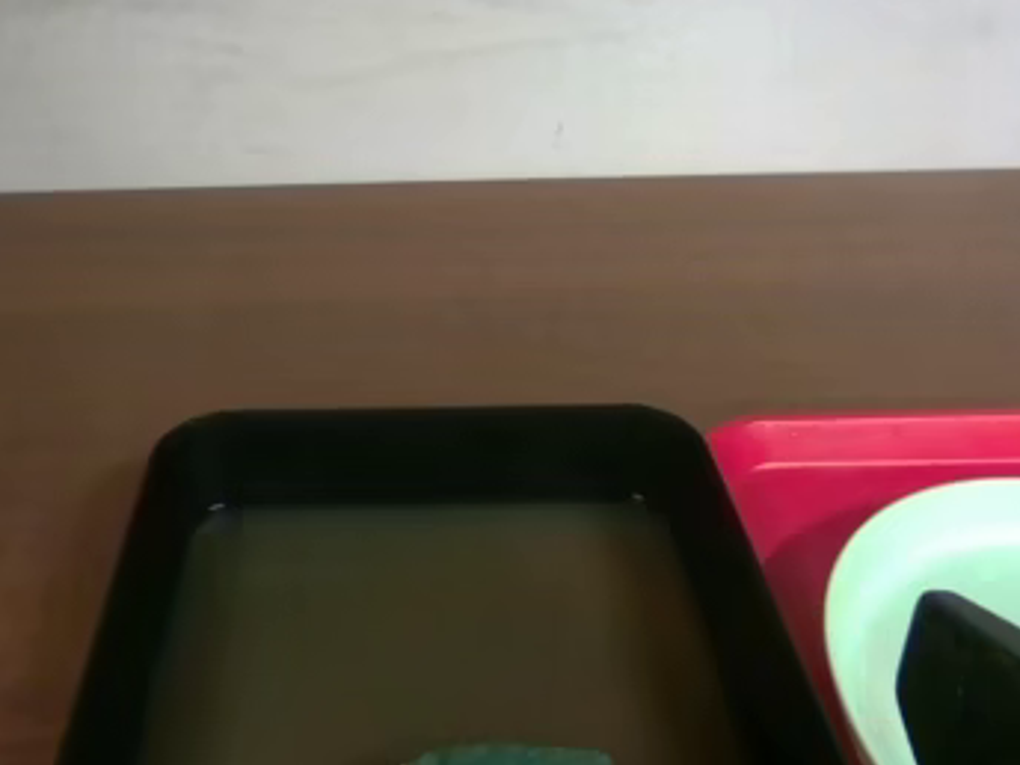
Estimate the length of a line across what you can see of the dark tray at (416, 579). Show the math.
Physical size ≈ 19.3 cm
Opposite edges: (98, 626), (780, 622)
Size in pixels = √((780 - 98)² + (626 - 622)²) = 682 px
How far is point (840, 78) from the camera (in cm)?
61.7
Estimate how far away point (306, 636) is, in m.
0.302
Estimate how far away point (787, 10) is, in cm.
59.3
